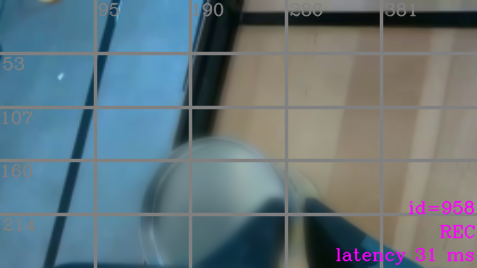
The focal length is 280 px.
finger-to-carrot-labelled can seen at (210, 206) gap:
3.5 centimeters
